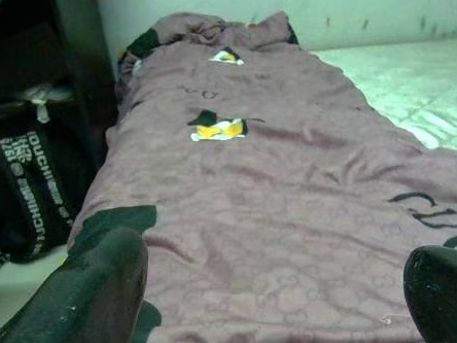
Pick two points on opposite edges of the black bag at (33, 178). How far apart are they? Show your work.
Real size ≈ 37.5 cm
Edges: (31, 260), (35, 112)
Size in pixels = sqrt((35 - 31)^2 + (260 - 112)^2) = 148 px
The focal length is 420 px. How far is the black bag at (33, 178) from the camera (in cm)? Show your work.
Depth = focal length * real size / size in pixels = 420 * 37.5 / 148 = 106.4 cm
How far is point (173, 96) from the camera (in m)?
0.792
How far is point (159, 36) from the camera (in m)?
1.163
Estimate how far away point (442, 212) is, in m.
0.363
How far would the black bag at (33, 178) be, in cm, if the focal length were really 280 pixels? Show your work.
Depth = focal length * real size / size in pixels = 280 * 37.5 / 148 = 70.9 cm
